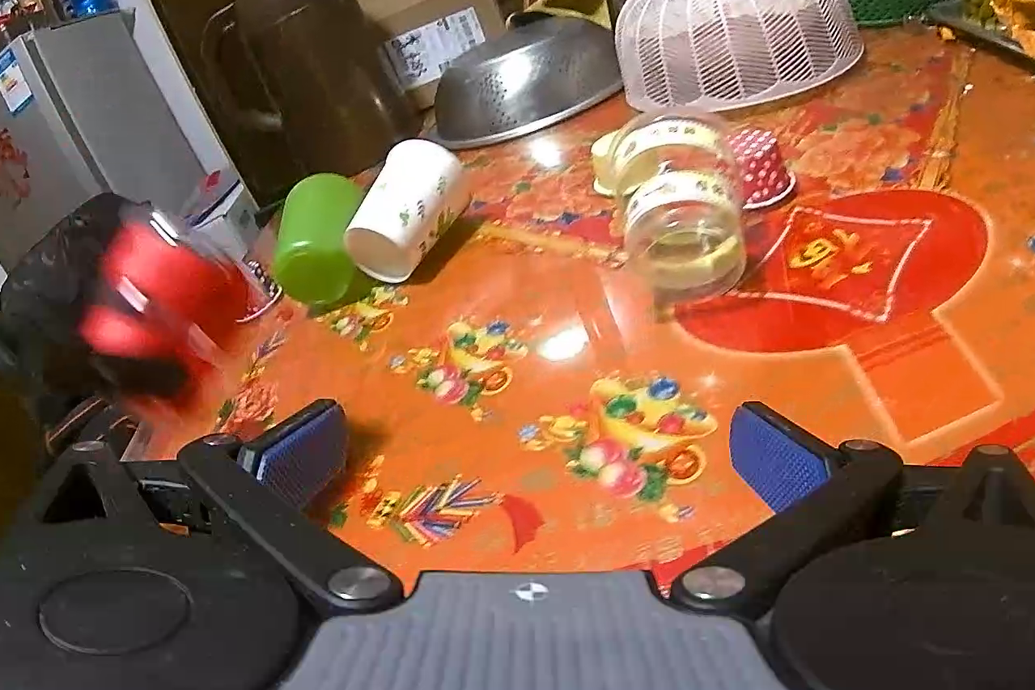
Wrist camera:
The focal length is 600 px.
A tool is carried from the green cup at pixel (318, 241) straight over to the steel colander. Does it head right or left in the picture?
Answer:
Right
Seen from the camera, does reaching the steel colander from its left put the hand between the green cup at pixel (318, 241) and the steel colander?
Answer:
Yes
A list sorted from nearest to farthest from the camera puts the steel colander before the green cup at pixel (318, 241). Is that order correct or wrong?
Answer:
Wrong
